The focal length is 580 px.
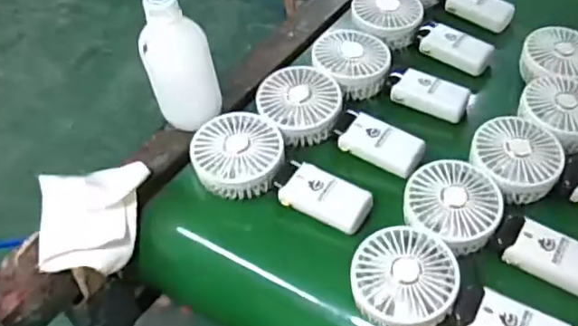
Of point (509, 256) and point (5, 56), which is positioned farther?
point (5, 56)

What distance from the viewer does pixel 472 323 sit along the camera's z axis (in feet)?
1.446

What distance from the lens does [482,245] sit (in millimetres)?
507

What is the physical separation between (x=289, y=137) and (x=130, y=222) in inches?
6.92

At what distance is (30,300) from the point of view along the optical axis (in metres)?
0.538

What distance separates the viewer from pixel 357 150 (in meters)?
0.596

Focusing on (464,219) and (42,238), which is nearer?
(464,219)

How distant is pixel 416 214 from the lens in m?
0.507

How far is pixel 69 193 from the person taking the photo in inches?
22.27

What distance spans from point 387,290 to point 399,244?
4.2cm

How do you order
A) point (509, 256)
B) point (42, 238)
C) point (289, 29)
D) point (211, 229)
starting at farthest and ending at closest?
point (289, 29) → point (211, 229) → point (42, 238) → point (509, 256)

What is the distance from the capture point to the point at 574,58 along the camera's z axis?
62.8 cm

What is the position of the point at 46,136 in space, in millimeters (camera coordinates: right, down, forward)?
(-647, -69, 1704)

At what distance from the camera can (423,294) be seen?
1.486 ft

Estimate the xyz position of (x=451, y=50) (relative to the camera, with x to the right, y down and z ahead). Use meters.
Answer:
(0.196, -0.135, 0.681)

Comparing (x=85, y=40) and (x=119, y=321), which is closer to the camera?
(x=119, y=321)

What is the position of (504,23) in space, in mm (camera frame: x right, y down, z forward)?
(276, -180, 719)

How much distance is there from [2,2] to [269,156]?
6.794 ft

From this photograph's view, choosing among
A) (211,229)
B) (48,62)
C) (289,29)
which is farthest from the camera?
(48,62)

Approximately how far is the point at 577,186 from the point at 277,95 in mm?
319

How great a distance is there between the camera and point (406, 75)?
64.7 centimetres

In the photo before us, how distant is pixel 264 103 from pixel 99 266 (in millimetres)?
225

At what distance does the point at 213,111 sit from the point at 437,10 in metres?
0.339
